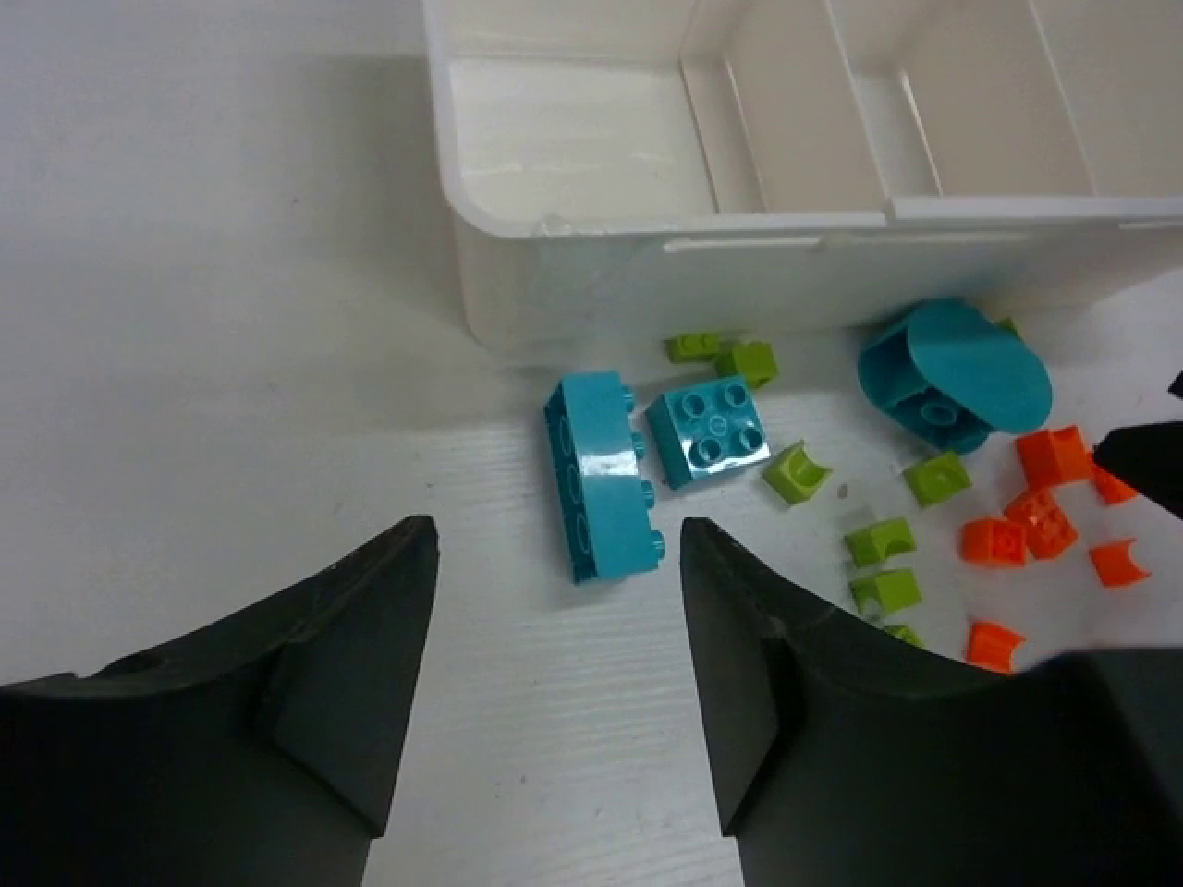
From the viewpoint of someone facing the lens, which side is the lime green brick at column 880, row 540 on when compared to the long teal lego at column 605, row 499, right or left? left
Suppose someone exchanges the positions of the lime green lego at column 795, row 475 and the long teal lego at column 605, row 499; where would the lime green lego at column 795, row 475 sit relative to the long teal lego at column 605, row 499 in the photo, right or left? left
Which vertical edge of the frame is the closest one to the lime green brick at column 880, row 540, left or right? right
